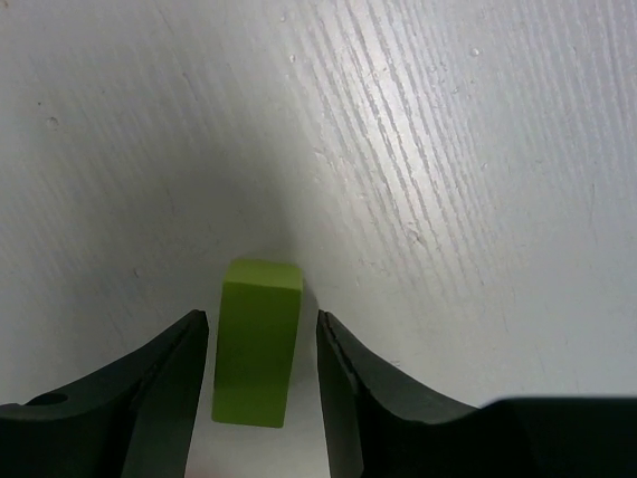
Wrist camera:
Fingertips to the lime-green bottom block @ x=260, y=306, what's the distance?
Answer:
Approx. 15 mm.
